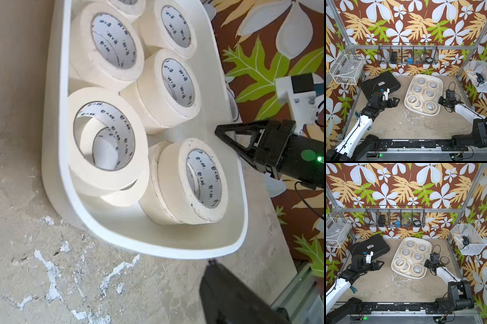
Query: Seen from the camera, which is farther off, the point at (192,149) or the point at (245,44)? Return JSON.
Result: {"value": "point at (245,44)"}
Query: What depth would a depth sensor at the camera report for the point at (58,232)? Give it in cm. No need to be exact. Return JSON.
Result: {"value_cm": 30}
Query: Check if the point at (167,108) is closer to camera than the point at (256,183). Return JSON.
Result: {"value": true}
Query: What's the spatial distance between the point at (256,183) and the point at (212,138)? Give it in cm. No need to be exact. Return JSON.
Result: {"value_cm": 30}
